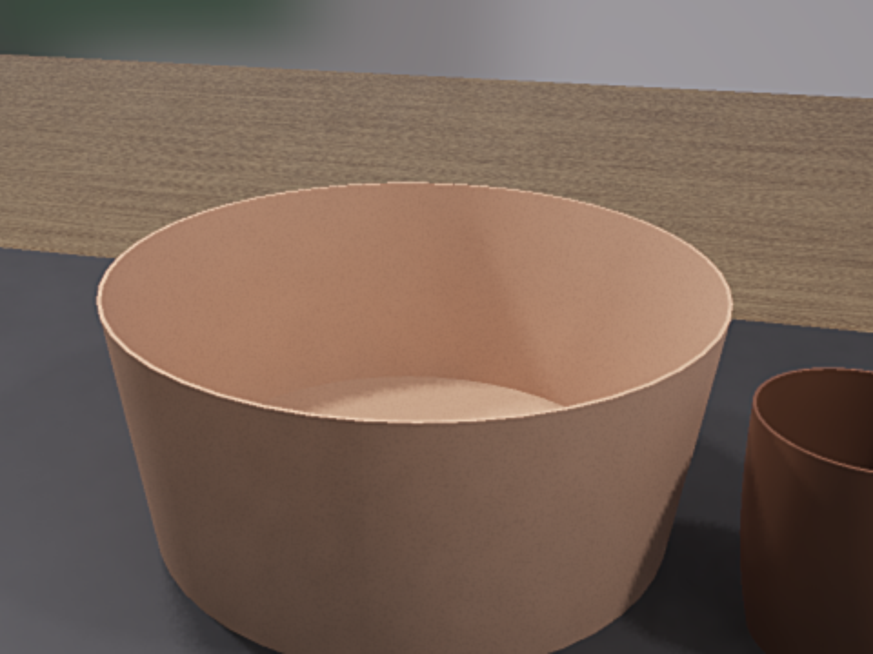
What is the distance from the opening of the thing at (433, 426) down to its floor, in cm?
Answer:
approx. 11 cm
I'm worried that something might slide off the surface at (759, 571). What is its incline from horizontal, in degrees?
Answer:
approx. 83°
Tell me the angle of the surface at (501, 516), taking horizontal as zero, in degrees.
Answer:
approx. 83°
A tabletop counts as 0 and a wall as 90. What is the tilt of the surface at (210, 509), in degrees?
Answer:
approx. 83°
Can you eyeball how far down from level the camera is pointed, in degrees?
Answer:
approx. 24°
